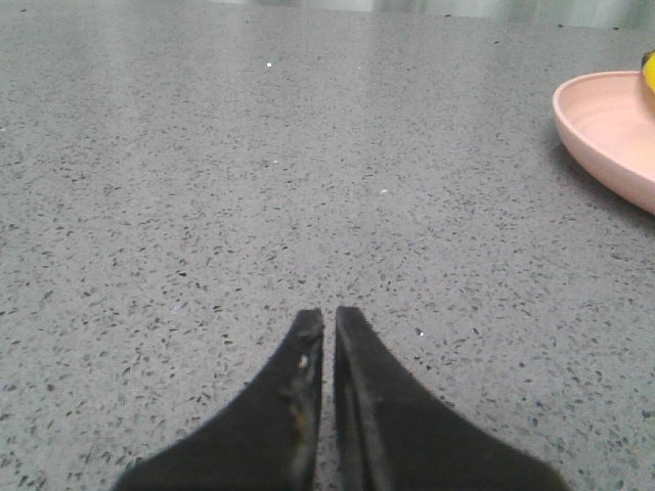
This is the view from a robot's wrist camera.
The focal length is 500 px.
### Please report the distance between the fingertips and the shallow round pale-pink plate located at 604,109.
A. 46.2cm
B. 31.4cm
B

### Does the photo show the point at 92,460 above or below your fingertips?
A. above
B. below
B

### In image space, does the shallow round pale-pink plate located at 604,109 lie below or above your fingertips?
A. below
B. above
B

